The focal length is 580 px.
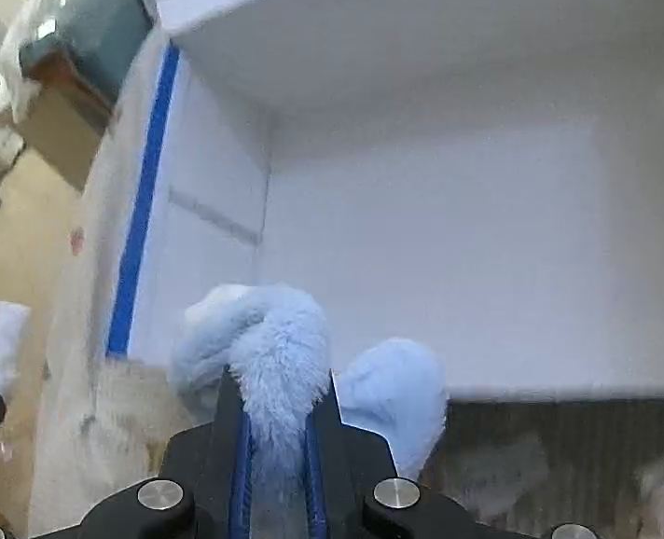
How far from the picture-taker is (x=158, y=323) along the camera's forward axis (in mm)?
340

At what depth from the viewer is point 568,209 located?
0.309 m

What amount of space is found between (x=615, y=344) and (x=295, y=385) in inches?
8.88

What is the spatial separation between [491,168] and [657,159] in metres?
0.104

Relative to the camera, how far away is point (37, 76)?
1.951 feet

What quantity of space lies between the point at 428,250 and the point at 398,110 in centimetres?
10.9

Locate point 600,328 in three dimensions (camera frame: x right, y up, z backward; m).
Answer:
(0.143, -0.032, -0.280)

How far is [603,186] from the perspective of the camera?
0.982 ft

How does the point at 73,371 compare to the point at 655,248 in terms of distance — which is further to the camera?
the point at 73,371

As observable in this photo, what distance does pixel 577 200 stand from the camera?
30.6 centimetres

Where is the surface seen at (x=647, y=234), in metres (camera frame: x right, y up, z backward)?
(0.173, 0.017, -0.279)

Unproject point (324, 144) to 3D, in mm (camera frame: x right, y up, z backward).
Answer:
(-5, 93, -422)

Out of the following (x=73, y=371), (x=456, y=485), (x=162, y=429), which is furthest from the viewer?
(x=73, y=371)

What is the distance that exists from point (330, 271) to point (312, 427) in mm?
283

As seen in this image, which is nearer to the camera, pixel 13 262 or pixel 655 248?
pixel 655 248

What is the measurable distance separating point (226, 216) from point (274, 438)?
30.9cm

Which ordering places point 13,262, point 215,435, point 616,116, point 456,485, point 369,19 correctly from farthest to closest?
1. point 13,262
2. point 369,19
3. point 616,116
4. point 456,485
5. point 215,435

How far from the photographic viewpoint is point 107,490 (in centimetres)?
37.5

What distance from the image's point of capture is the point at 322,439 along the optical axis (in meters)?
0.098

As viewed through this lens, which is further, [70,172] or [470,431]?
[70,172]

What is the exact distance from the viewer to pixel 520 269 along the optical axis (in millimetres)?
314

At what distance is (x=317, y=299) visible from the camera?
1.258 feet

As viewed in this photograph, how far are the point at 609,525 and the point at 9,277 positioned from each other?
2.125 metres
